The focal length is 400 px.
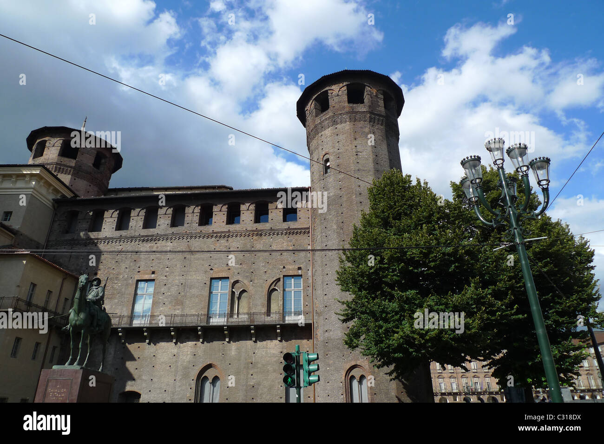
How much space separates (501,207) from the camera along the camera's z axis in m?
18.6

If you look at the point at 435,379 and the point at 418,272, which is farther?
the point at 435,379

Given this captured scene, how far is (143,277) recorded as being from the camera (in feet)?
80.8

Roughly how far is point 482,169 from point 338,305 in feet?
32.7

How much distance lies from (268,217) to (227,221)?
2.70 m

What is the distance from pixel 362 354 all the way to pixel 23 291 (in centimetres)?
1816

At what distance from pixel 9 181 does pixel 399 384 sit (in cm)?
2698

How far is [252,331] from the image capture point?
21.6 metres

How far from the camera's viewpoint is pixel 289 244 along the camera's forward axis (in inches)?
951

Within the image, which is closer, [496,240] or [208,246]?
[496,240]

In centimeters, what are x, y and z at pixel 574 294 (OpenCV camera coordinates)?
(1092, 290, 1581)

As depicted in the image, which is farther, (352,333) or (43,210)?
(43,210)

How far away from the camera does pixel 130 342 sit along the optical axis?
22.7 metres

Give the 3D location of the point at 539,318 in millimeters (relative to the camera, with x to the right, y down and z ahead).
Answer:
(4519, 1847, 7520)

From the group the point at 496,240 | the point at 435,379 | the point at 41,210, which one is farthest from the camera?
the point at 435,379

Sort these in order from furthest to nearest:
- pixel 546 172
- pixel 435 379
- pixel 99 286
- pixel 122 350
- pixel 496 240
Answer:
pixel 435 379, pixel 122 350, pixel 496 240, pixel 99 286, pixel 546 172

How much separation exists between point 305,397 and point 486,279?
35.5ft

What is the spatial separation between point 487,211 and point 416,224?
183 inches

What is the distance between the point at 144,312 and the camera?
23688mm

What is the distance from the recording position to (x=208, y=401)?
20000 mm

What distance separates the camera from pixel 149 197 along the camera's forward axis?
88.5ft

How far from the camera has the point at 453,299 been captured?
13.2 m

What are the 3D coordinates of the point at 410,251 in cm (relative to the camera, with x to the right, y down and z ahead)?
(392, 108, 1436)
